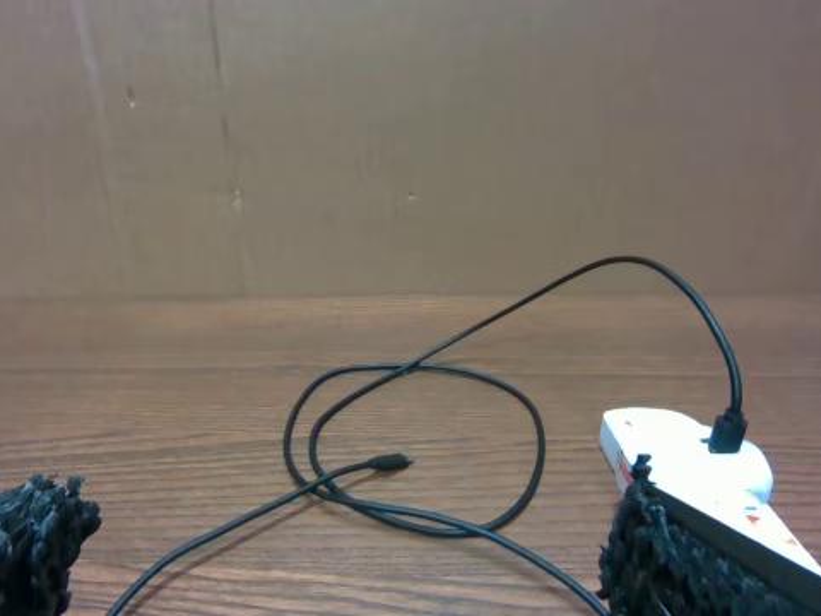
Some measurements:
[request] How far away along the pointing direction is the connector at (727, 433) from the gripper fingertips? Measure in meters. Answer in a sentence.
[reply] The fingertips would come level with the connector at (727, 433) after a forward move of 0.16 m.
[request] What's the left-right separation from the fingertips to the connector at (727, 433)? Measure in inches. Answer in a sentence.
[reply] The left/right gap between the gripper fingers and the connector at (727, 433) measures 8 in to the right.
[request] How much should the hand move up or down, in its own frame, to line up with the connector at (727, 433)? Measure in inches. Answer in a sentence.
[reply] In the gripper's own frame, the vertical correction needed to align with the connector at (727, 433) is 4 in down.
